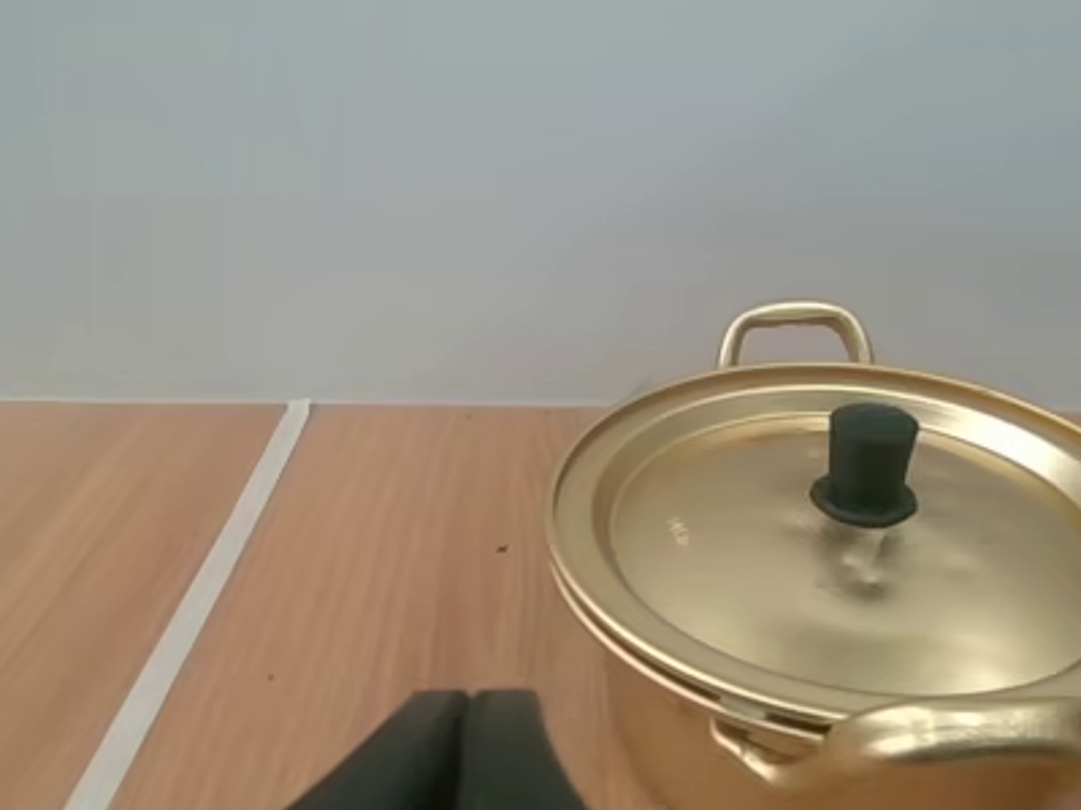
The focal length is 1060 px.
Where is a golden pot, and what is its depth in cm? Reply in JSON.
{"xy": [879, 594], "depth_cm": 25.2}
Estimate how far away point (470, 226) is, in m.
0.451
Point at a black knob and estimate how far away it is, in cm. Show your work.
Pixel: (871, 440)
Edges: (864, 405), (864, 526)
Span in the image = 526 - 405 = 121 px
Actual span ≈ 3.2 cm
Distance from the camera = focal length × actual span / span in the image = 1060 × 3.2 / 121 = 28.0 cm
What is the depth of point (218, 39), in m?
0.413
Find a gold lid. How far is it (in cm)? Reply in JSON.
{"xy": [1047, 570], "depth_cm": 26.4}
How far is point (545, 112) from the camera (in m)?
0.425
